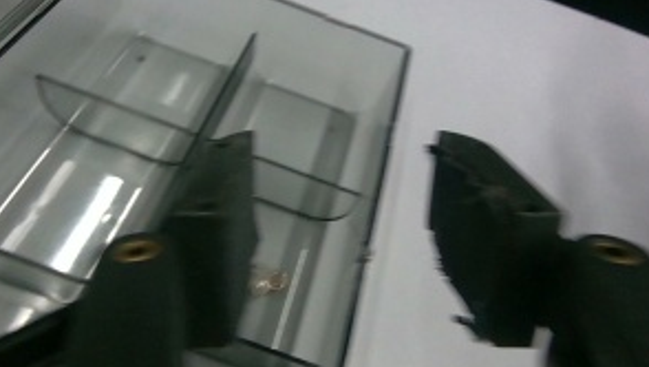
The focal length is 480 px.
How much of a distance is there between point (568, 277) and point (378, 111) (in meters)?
0.154

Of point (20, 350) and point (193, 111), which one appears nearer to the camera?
point (20, 350)

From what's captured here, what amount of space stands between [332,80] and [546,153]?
0.382 ft

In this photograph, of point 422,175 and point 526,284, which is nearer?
point 526,284

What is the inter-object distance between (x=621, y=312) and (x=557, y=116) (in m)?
0.230

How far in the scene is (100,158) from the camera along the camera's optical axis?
173mm

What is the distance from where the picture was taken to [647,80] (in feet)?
1.009

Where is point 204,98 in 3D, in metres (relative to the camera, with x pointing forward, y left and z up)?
(0.203, 0.052, 0.037)

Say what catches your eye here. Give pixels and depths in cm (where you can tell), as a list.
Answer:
- white table sheet (539,65): 28.6 cm
- clear smoky plastic compartment box (164,98)

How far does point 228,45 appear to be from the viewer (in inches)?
8.16

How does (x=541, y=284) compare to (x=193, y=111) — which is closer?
(x=541, y=284)

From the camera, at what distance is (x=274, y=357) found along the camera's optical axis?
0.135 m

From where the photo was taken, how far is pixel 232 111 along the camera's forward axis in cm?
20.2

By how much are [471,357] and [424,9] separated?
199 millimetres

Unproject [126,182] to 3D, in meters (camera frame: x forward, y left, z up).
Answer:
(0.171, 0.072, 0.000)

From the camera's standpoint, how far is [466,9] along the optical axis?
0.298 m

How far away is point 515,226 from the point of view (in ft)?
0.237

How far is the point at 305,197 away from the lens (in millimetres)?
182
